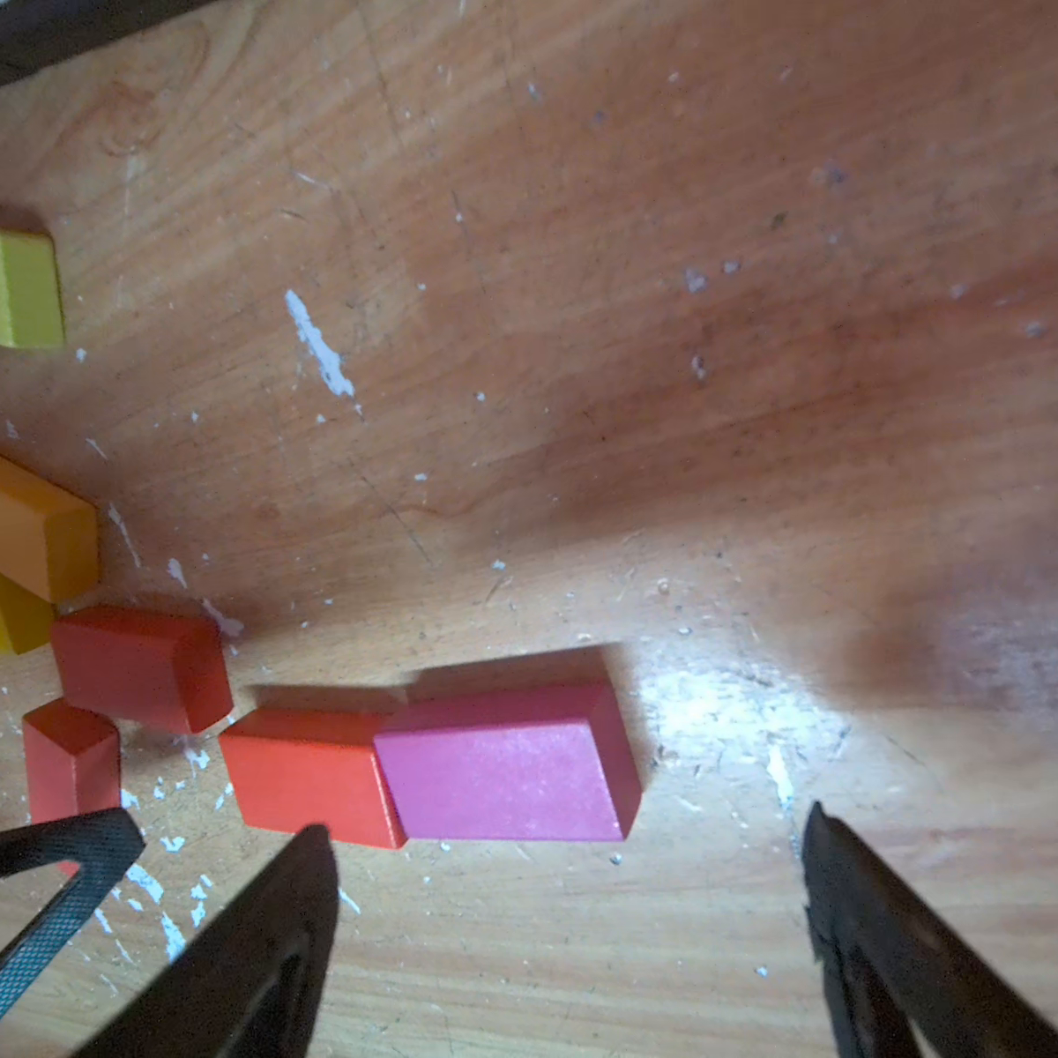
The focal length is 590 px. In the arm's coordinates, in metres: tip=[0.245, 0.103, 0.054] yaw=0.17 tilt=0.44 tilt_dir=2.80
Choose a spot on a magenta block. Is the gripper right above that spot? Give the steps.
Magenta block: at (515, 765)
Going straight down, the gripper lands at: (649, 710)
Error right in the image ≈ -0.026 m
Error up in the image ≈ -0.010 m
Image right, in the arm's axes = (cos(yaw), sin(yaw)) = (cos(0.17), sin(0.17)) = (0.986, 0.169)
Image up, in the arm's axes = (-sin(yaw), cos(yaw)) = (-0.169, 0.986)
Move = error right × image right + error up × image up = -0.026 × (0.986, 0.169) + (-0.010) × (-0.169, 0.986) = (-0.024, -0.014) m
New position = tip + move = (0.245, 0.103) + (-0.024, -0.014) = (0.221, 0.089) m
Length of the move = √((-0.024)² + (-0.014)²) = 0.028 m
Lined up (within 0.02 m)? 0.028 ≥ 0.02, so no
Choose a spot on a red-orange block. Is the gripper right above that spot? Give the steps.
Red-orange block: at (139, 663)
Going straight down, the gripper lands at: (649, 710)
Error right in the image ≈ -0.152 m
Error up in the image ≈ -0.011 m (measured parallel to the ground, though from here the point appears above the landing spot)
Image right, in the arm's axes = (cos(yaw), sin(yaw)) = (cos(0.17), sin(0.17)) = (0.986, 0.169)
Image up, in the arm's axes = (-sin(yaw), cos(yaw)) = (-0.169, 0.986)
Move = error right × image right + error up × image up = -0.152 × (0.986, 0.169) + (-0.011) × (-0.169, 0.986) = (-0.148, -0.037) m
New position = tip + move = (0.245, 0.103) + (-0.148, -0.037) = (0.097, 0.066) m
Length of the move = √((-0.148)² + (-0.037)²) = 0.153 m
Lined up (within 0.02 m)? 0.153 ≥ 0.02, so no
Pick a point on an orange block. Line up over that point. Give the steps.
Orange block: at (298, 758)
Going straight down, the gripper lands at: (649, 710)
Error right in the image ≈ -0.093 m
Error up in the image ≈ -0.027 m
Image right, in the arm's axes = (cos(yaw), sin(yaw)) = (cos(0.17), sin(0.17)) = (0.986, 0.169)
Image up, in the arm's axes = (-sin(yaw), cos(yaw)) = (-0.169, 0.986)
Move = error right × image right + error up × image up = -0.093 × (0.986, 0.169) + (-0.027) × (-0.169, 0.986) = (-0.087, -0.042) m
New position = tip + move = (0.245, 0.103) + (-0.087, -0.042) = (0.158, 0.061) m
Length of the move = √((-0.087)² + (-0.042)²) = 0.097 m
Lined up already (within 0.02 m)? 0.097 ≥ 0.02, so no
